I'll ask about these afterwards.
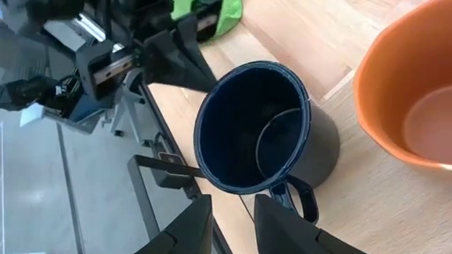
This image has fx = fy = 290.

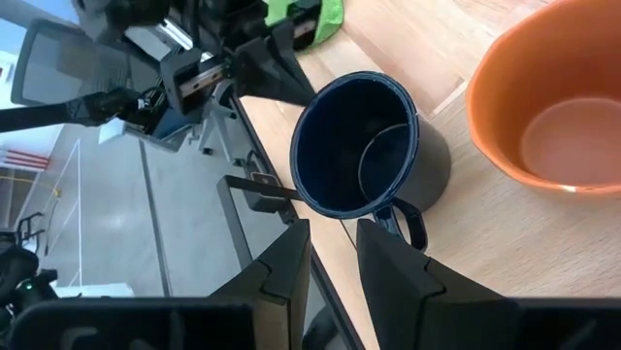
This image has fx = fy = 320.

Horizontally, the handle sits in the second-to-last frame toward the right.
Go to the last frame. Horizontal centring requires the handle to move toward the left.
